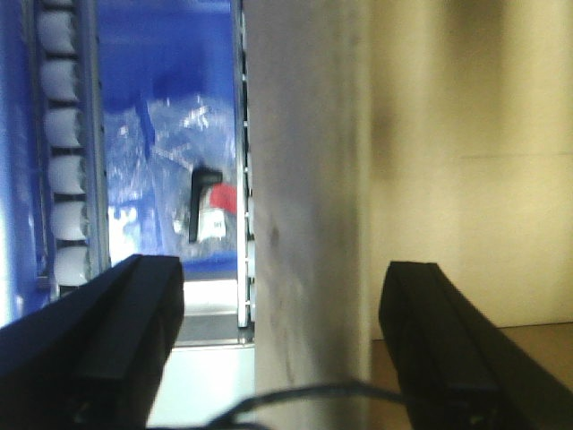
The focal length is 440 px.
> Please verify whether the lens is less than 30 inches from the surface at (x=498, y=321). Reply YES or NO.
YES
> Please verify whether the lens is less than 11 inches from the white roller track at (x=67, y=161). Reply YES or NO.
NO
> Please verify whether the lens is less than 20 inches from the surface at (x=469, y=235). Reply YES or NO.
YES
> Please verify whether the lens is less than 8.2 inches from the surface at (x=295, y=58). Reply YES or NO.
YES
> Please verify whether the lens is less than 20 inches from the surface at (x=540, y=353). Reply YES or NO.
YES
> Please verify whether the lens is less than 8 inches from the surface at (x=329, y=338). Reply YES or NO.
YES
> Give me the depth of the surface at (x=517, y=152). Give it in inches. Reply in plain English.
Estimated at 12.6 inches.
